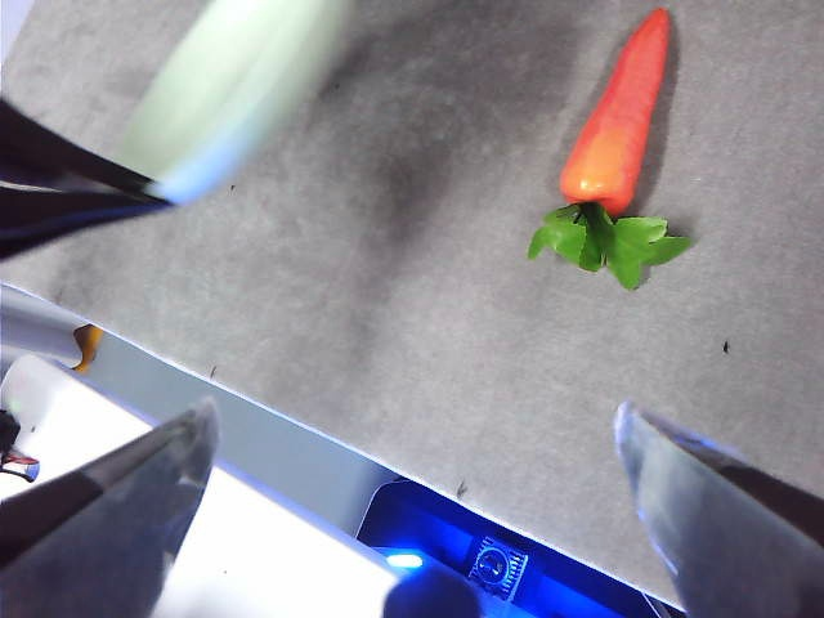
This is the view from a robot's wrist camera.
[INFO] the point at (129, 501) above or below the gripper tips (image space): Below
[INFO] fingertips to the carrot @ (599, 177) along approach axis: 20.4 cm
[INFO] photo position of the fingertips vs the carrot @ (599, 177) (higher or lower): Lower
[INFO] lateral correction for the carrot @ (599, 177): Right
